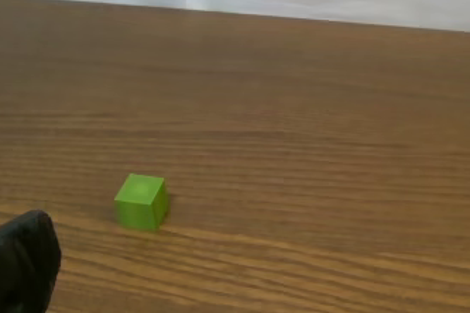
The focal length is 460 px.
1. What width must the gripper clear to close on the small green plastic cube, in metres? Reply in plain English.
The small green plastic cube: about 0.035 metres.
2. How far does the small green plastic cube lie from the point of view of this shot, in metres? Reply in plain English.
I'd estimate 0.305 metres.
